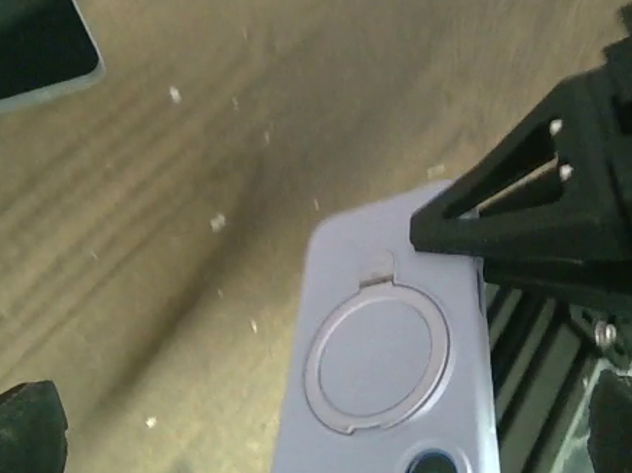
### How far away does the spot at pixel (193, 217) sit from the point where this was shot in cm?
Approx. 31 cm.

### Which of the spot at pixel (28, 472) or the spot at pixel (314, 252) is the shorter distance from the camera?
The spot at pixel (28, 472).

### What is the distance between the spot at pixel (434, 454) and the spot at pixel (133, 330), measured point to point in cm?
Approx. 17 cm.

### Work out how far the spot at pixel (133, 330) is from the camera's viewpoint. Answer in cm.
Approx. 29 cm.

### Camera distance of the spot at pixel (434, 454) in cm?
Approx. 17 cm.

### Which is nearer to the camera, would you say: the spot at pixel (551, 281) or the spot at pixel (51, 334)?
The spot at pixel (551, 281).

